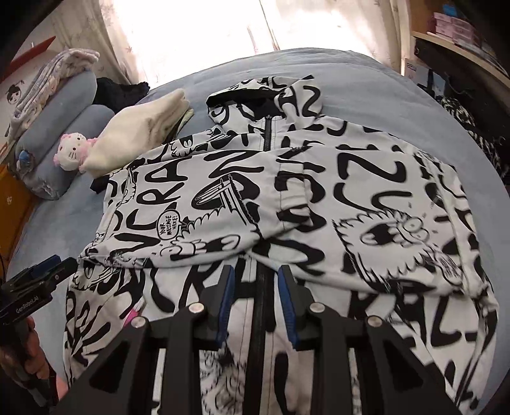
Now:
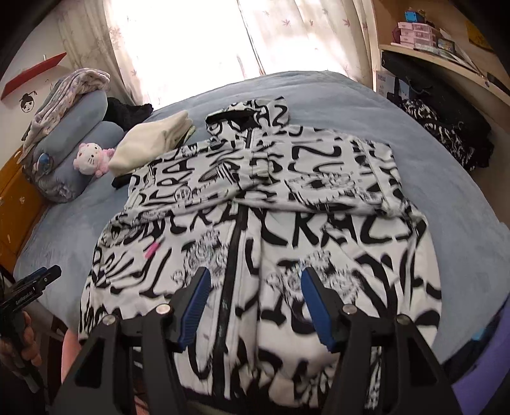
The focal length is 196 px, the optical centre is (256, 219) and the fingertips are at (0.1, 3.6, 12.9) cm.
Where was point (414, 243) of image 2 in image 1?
[481, 345]
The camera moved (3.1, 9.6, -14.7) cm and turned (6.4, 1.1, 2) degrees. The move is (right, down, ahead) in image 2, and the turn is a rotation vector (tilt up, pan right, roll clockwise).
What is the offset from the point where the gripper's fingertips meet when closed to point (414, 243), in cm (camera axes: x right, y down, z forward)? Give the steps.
Match in image 1: (481, 345)
Lens distortion: too large to triangulate
Depth by eye: about 18.9 cm
Right of the camera: about 20.4 cm
Down from the camera: about 3.1 cm
From the fingertips = (right, down, depth) - fingertips = (20.4, 3.1, 18.9) - (0.1, 3.6, 12.9) = (20.3, -0.5, 6.0) cm
Between the fingers? no
